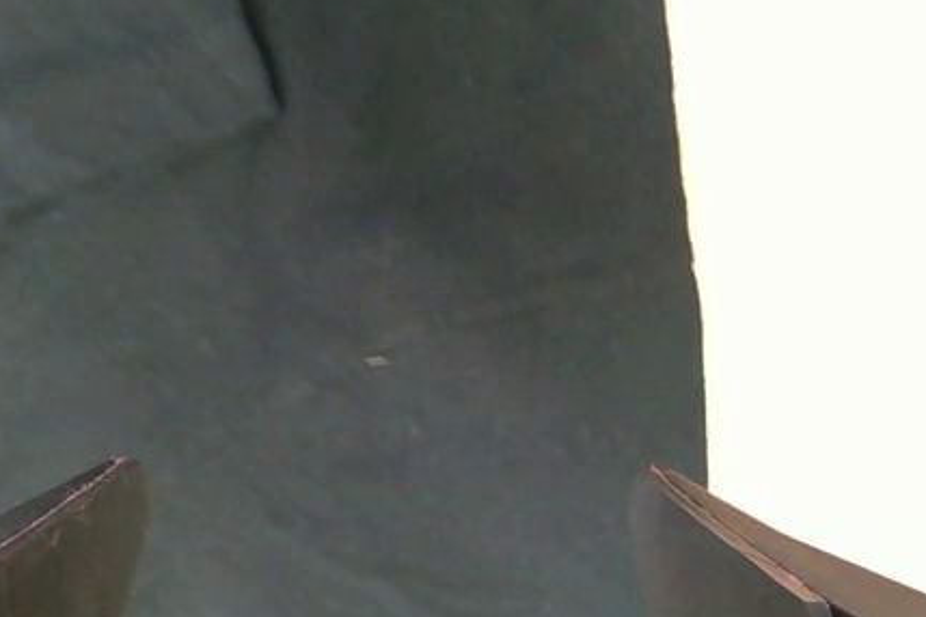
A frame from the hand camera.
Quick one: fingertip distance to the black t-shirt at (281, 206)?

86 millimeters

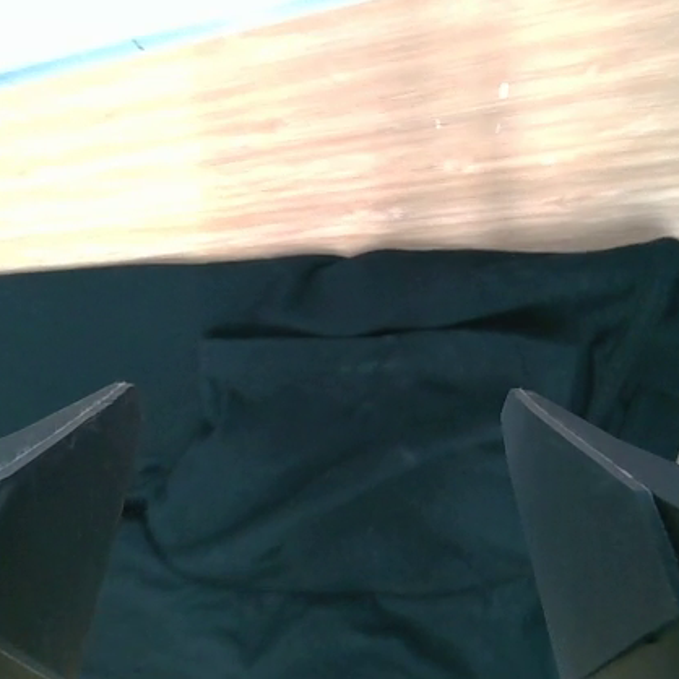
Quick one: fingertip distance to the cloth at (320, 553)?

212 millimeters

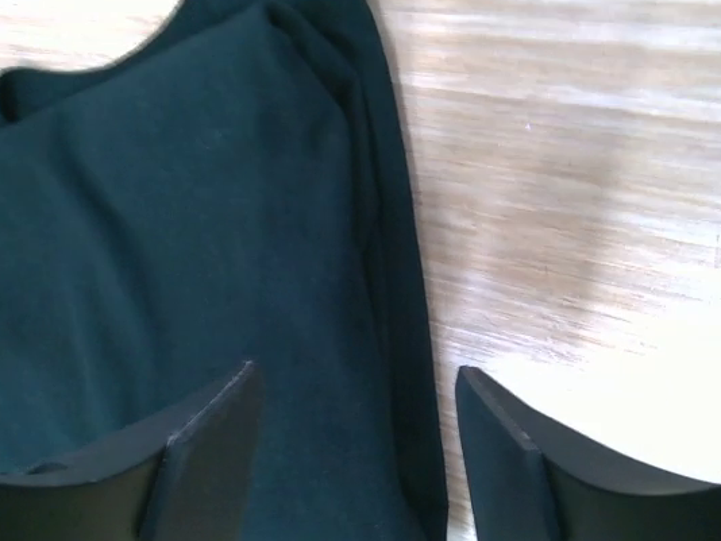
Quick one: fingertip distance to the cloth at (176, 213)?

115 millimeters

